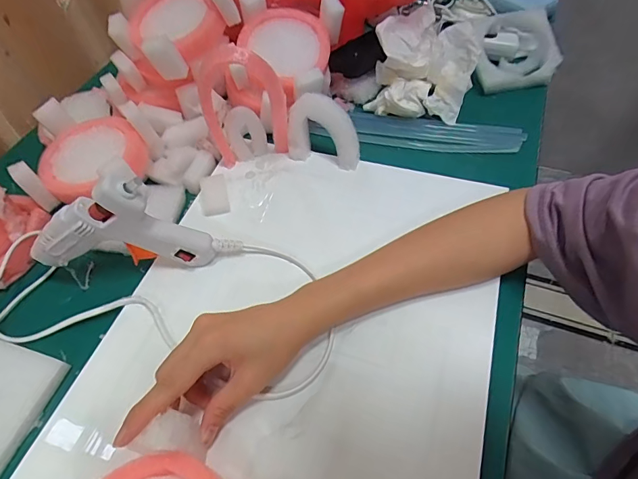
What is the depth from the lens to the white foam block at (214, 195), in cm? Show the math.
Edge pixels: (210, 175), (217, 215)
True size across the view ≈ 4.0 cm
Size in the image = sqrt((217 - 210)^2 + (215 - 175)^2) = 41 px
Focal length ≈ 420 px
Depth = focal length * true size / size in the image = 420 * 4.0 / 41 = 41.0 cm
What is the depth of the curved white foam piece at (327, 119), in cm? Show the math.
Edge pixels: (304, 93), (304, 160)
True size across the view ≈ 6.9 cm
Size in the image = 160 - 93 = 67 px
Depth = focal length * true size / size in the image = 420 * 6.9 / 67 = 43.3 cm
